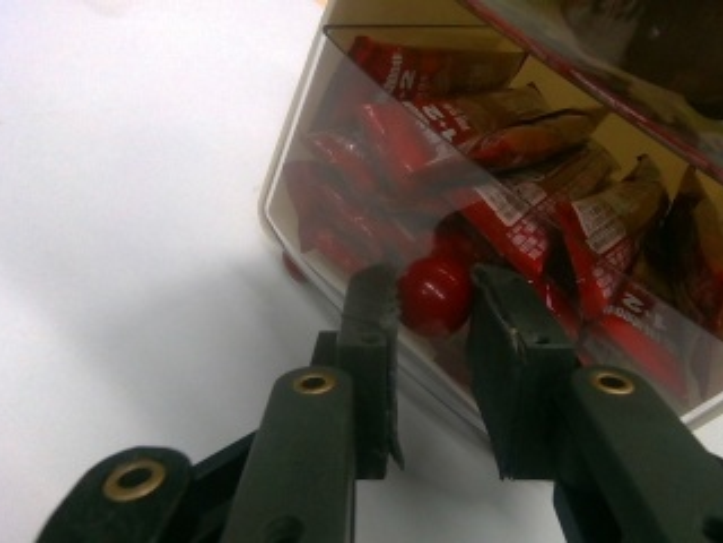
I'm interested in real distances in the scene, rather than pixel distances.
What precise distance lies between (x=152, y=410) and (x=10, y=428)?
0.091 ft

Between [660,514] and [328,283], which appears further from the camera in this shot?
[328,283]

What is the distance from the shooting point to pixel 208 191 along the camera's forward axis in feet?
0.602

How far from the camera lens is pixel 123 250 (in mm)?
151

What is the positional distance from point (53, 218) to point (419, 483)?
13.1 cm

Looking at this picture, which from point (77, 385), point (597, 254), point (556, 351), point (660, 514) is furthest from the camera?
point (77, 385)

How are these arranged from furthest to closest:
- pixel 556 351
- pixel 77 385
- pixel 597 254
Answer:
pixel 77 385 → pixel 597 254 → pixel 556 351

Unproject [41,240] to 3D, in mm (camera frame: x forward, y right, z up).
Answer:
(143, -90, 9)

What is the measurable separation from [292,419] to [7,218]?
0.128m

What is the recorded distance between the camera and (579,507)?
0.064 meters

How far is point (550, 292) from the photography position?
0.095m

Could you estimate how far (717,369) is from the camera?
0.324 feet

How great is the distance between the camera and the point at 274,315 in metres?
0.156

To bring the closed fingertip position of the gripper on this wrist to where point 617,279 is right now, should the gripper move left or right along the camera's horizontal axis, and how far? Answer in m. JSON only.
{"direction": "right", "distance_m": 0.034}

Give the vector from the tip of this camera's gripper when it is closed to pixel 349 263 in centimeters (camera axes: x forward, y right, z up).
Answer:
(1.7, -1.8, 0.9)

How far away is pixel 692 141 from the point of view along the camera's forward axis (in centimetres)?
8.2

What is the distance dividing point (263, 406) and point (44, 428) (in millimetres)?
49

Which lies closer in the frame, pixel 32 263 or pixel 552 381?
pixel 552 381

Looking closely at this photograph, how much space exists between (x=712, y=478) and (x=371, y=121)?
0.100m

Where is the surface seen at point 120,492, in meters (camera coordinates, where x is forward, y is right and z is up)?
(0.055, -0.026, -0.024)

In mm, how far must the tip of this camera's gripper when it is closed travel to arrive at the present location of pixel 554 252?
30

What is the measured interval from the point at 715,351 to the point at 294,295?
4.63 inches

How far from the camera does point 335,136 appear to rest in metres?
0.128

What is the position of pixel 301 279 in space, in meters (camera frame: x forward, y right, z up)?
(0.172, -0.020, -0.003)

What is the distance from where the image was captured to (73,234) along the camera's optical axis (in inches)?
5.84

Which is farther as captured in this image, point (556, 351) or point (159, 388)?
point (159, 388)

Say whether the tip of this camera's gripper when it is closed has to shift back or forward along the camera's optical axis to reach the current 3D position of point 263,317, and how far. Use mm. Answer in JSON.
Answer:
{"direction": "forward", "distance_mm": 42}
